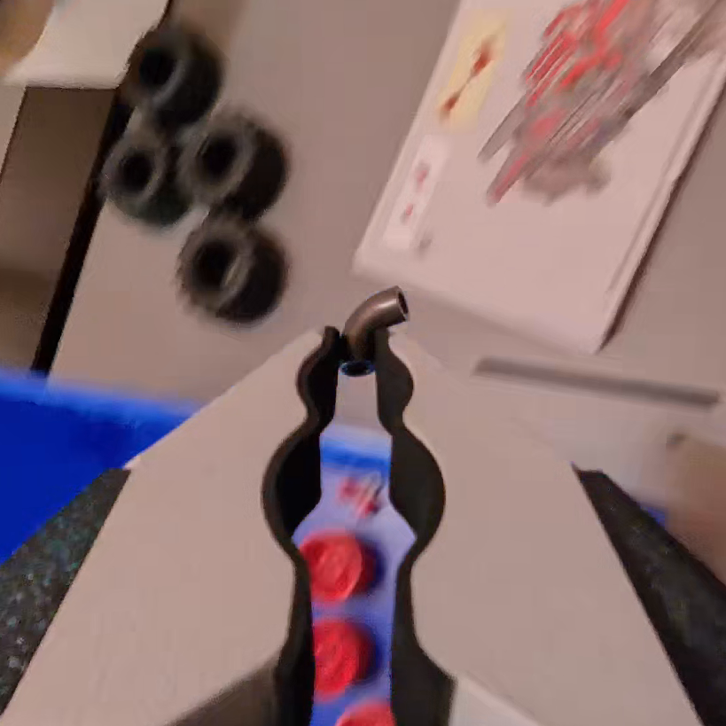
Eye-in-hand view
pixel (363, 540) z distance from camera ... 32 centimeters
pixel (151, 144) compared to pixel (441, 322), nearer ... pixel (441, 322)
line length pixel (363, 540) to pixel (95, 542) ... 24 centimeters
pixel (583, 668) to pixel (337, 204) dist ... 32 centimeters
spatial distance pixel (465, 72) to pixel (151, 144) ... 18 centimeters
pixel (337, 204) observed depth ... 37 centimeters
estimated depth of pixel (95, 542) ... 8 centimeters
depth to pixel (583, 668) ... 7 centimeters
